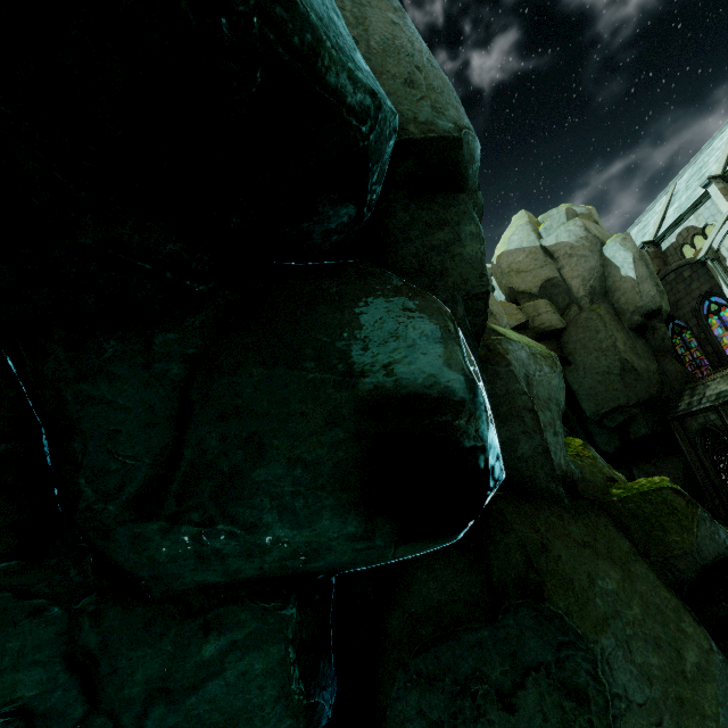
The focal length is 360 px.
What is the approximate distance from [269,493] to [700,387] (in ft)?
82.7

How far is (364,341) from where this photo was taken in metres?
3.63

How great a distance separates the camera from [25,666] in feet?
10.6

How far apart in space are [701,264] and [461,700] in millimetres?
26710

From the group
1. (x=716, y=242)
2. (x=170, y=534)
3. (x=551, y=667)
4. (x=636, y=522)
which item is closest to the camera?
(x=170, y=534)

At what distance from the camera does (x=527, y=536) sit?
186 inches

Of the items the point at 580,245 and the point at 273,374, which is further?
the point at 580,245

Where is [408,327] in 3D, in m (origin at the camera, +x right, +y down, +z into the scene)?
(0.46, -0.38, 3.70)

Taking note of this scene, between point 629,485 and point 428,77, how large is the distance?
794cm

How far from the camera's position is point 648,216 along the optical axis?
32.8m

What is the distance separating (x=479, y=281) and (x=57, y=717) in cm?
693

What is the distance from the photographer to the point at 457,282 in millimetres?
5602

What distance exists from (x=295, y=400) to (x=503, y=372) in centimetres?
387

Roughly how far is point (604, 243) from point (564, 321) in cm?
567

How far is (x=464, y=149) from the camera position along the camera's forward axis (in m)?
5.56

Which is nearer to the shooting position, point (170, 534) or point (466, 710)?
point (170, 534)

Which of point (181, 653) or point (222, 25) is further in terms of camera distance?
point (181, 653)

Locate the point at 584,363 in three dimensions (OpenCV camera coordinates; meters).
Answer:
(13.76, -0.04, 22.75)

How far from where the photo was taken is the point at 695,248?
82.7 feet

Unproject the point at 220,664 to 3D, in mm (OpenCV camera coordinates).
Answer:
(-1434, 2998, 3627)

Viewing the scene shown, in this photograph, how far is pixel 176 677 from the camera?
3537mm

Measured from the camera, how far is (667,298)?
22312 millimetres

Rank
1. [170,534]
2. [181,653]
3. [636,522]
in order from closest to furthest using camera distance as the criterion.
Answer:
[170,534]
[181,653]
[636,522]
